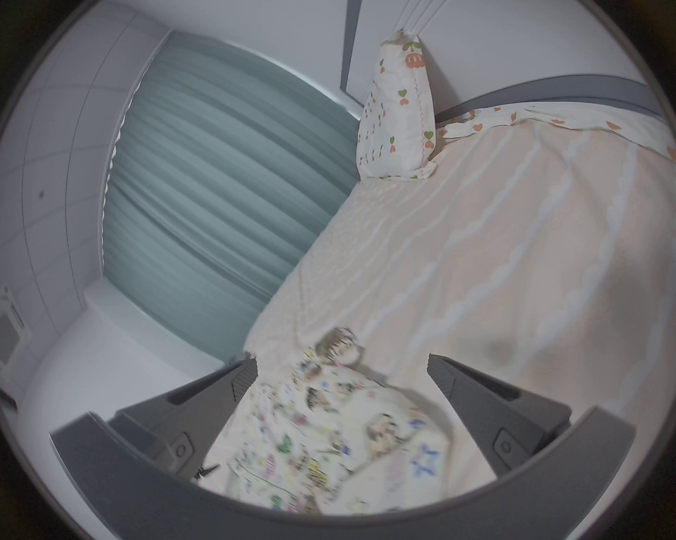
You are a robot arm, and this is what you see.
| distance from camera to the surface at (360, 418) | 5.6 inches |
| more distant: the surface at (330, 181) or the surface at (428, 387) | the surface at (330, 181) |
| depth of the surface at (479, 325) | 5.1 inches |
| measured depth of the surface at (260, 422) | 13.7 inches |
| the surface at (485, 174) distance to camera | 8.1 inches |
